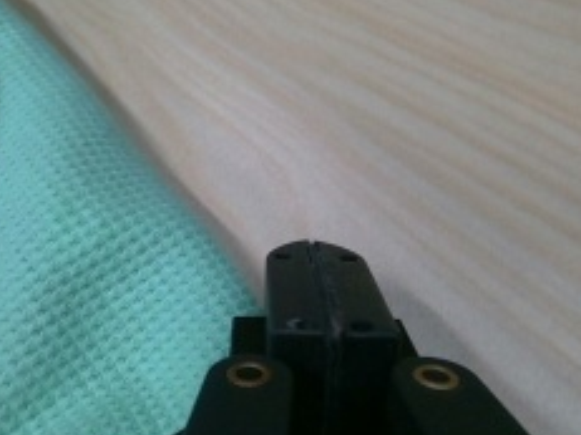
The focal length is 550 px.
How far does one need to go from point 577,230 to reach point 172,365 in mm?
93

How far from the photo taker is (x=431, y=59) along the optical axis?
14.8cm

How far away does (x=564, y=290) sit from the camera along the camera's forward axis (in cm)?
11.9

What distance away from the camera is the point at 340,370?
0.071m

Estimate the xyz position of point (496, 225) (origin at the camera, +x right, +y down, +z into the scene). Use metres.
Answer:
(0.046, 0.002, 0.126)

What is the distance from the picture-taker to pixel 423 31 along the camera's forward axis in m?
0.153

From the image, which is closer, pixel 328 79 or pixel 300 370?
pixel 300 370

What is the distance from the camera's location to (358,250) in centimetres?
12.5

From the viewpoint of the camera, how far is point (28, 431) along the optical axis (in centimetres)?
8.8

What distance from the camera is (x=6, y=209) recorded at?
11.6cm

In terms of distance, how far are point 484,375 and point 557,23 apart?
0.319 feet

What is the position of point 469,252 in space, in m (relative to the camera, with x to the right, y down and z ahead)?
(0.039, 0.008, 0.124)

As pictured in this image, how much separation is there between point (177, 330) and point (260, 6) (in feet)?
0.350

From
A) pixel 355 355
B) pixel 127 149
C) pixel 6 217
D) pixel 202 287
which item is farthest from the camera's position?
pixel 127 149

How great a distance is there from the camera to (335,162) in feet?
0.446

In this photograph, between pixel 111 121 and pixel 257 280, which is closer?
pixel 257 280

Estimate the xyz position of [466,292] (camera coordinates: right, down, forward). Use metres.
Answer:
(0.038, 0.016, 0.119)

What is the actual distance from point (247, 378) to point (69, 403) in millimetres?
39

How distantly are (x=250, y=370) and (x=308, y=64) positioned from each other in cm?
10.2

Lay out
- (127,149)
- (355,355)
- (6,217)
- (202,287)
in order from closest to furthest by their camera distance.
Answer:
(355,355)
(202,287)
(6,217)
(127,149)

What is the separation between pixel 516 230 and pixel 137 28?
0.117m

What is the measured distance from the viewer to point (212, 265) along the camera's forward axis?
0.095 m

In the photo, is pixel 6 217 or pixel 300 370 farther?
pixel 6 217
